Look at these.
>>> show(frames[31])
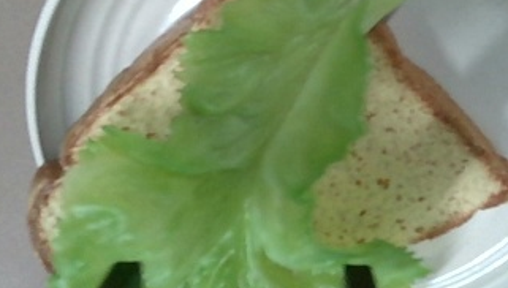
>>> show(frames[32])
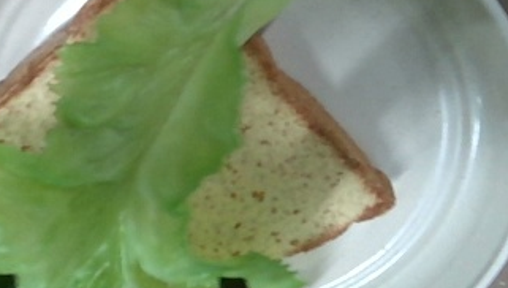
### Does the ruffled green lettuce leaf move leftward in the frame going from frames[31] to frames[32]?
Yes

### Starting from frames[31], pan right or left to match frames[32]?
Right

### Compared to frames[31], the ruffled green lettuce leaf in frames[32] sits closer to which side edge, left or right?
Left

